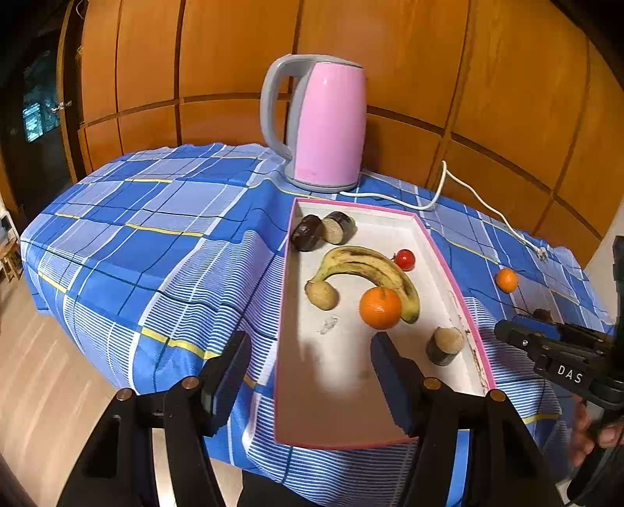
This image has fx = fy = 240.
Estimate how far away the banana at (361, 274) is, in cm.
25.4
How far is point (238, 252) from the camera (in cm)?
24.3
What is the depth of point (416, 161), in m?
0.495
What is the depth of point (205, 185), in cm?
40.3
